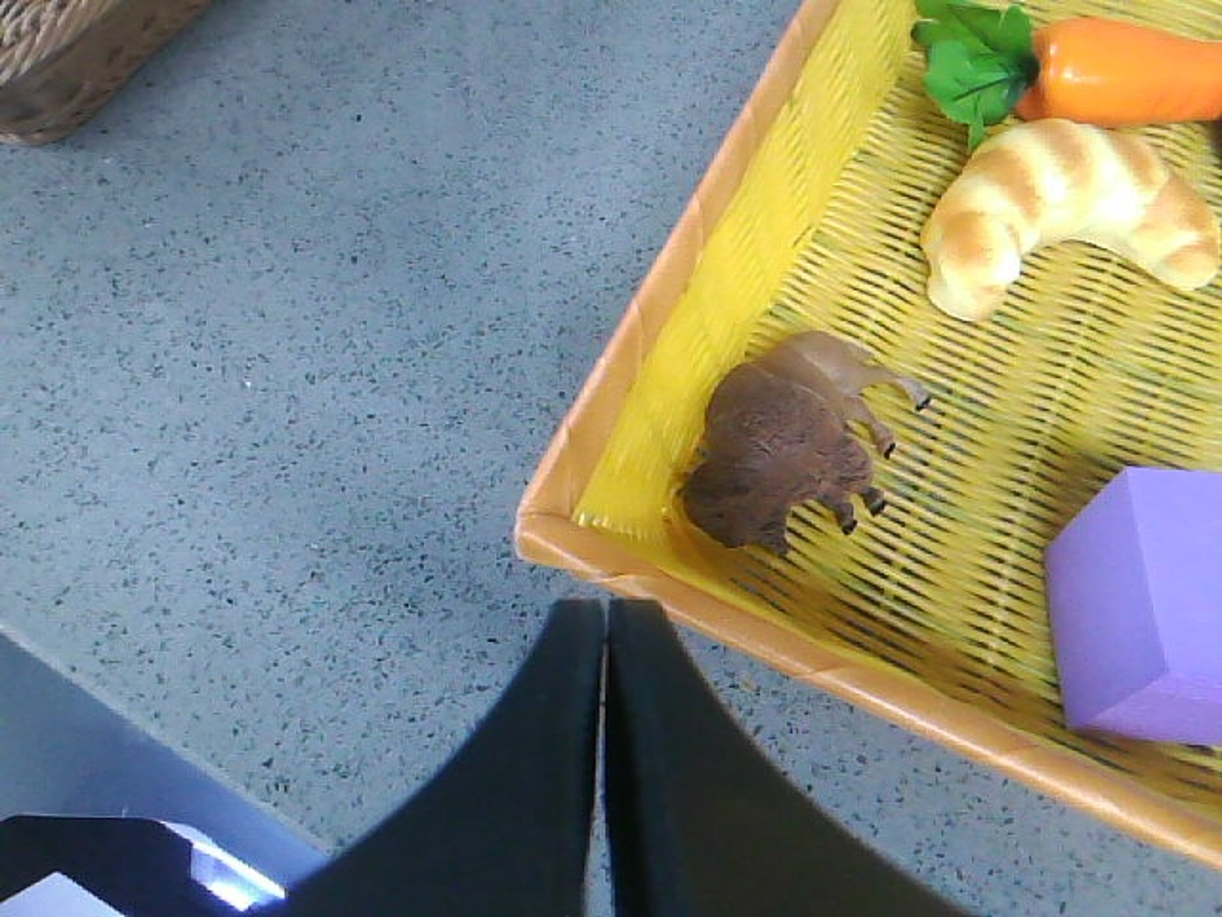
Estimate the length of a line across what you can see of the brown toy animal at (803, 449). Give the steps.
Physical span ≈ 5.6 cm
Edges: (708, 408), (872, 480)
Span in pixels = √((872 − 708)² + (480 − 408)²) = 179 px
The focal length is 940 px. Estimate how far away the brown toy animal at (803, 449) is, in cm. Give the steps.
Depth = focal length × physical span / span in pixels = 940 × 5.6 / 179 = 29.4 cm
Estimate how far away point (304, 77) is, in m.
0.391
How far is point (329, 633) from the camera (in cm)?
30.1
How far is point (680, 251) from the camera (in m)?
0.277
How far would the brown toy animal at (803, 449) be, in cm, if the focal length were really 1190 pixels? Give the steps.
Depth = focal length × physical span / span in pixels = 1190 × 5.6 / 179 = 37.2 cm
